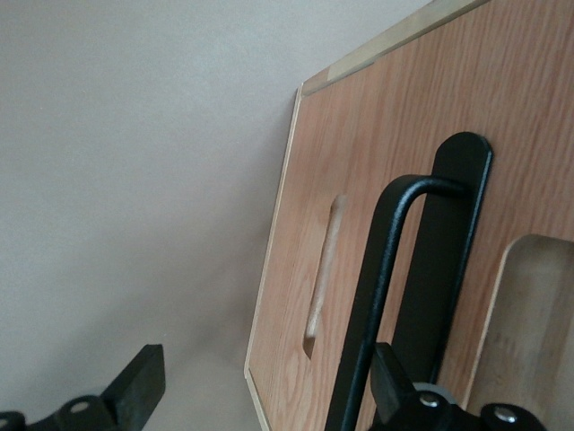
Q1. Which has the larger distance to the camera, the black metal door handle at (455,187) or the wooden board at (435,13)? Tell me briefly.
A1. the wooden board

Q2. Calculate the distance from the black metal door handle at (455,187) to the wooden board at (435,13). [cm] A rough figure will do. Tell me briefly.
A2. Just about 10 centimeters.

